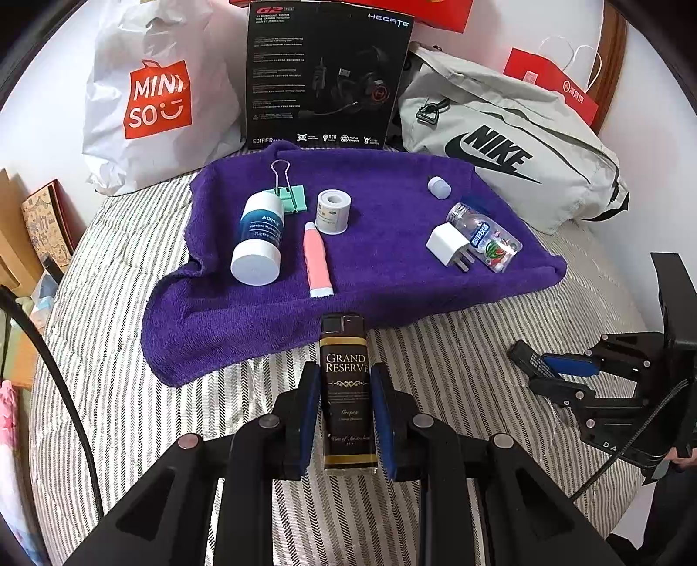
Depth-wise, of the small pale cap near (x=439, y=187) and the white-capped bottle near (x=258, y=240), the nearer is the white-capped bottle.
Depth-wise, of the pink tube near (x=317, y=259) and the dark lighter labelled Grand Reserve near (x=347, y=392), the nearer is the dark lighter labelled Grand Reserve.
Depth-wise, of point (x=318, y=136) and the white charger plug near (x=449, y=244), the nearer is the white charger plug near (x=449, y=244).
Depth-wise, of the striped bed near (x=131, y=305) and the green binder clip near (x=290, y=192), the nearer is the striped bed.
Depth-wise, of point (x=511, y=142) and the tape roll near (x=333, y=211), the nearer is the tape roll near (x=333, y=211).
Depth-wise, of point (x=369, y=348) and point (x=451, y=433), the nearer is point (x=451, y=433).
